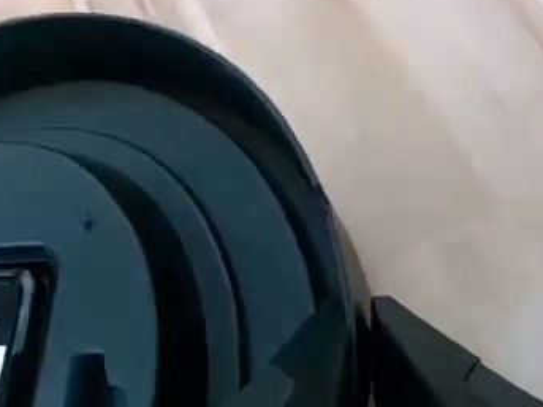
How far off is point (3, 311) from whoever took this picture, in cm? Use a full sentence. Along the camera's viewing axis, point (3, 311) is 10.8 cm out.
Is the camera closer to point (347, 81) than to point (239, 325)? no
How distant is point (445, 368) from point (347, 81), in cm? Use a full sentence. The distance from point (347, 81) to point (445, 368) is 10.9 cm.
